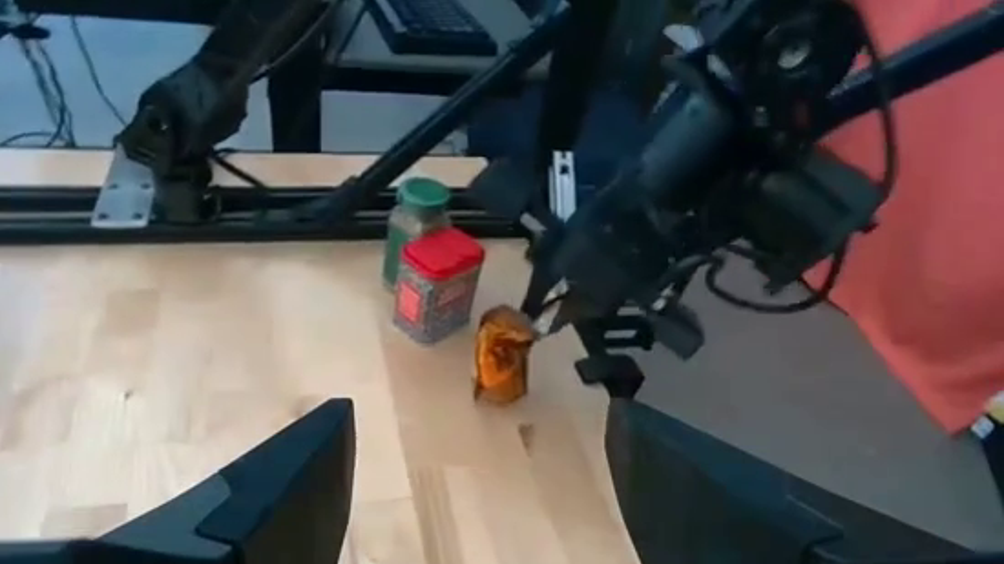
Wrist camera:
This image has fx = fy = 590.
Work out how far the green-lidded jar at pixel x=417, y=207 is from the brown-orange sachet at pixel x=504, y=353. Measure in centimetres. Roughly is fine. Best guess: 15cm.
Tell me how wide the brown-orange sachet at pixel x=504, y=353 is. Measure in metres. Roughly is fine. Maybe 0.04m.
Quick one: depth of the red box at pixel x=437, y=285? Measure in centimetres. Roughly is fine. It's about 48cm away.
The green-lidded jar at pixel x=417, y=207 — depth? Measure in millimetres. The depth is 495mm.
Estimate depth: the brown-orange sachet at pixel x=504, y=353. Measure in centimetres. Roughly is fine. That's 45cm.
